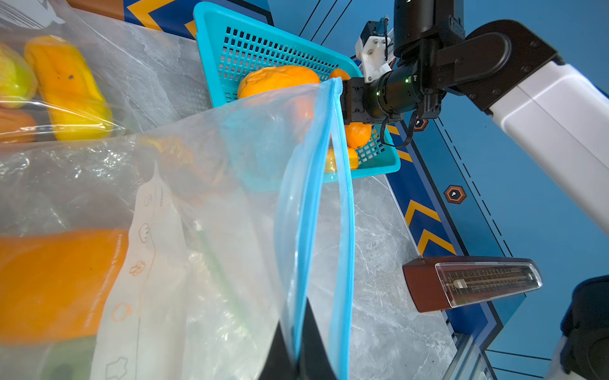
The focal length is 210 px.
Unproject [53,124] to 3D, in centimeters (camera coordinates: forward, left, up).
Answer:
(21.3, 24.5, 5.8)

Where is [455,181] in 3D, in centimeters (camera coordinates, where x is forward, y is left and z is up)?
(52.8, -39.2, 1.1)

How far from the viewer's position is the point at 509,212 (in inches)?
18.13

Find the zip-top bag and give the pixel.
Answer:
(230,197)

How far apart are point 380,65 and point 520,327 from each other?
0.604 metres

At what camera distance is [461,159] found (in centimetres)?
51.4

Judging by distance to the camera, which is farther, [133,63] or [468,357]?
[468,357]

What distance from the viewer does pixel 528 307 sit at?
1.489 feet

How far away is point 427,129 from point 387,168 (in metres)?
0.272

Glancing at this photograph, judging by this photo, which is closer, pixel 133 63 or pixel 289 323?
pixel 289 323

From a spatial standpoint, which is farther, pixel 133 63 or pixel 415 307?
pixel 415 307

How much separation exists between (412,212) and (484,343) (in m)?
0.328

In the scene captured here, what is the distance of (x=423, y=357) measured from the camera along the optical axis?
42.3cm

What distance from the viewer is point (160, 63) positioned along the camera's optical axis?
0.336 metres

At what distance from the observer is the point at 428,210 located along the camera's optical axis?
0.583 meters

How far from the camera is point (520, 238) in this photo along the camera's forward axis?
45.1 centimetres

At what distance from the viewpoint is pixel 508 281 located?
1.205 ft

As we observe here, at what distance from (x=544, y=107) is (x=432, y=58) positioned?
0.103 meters
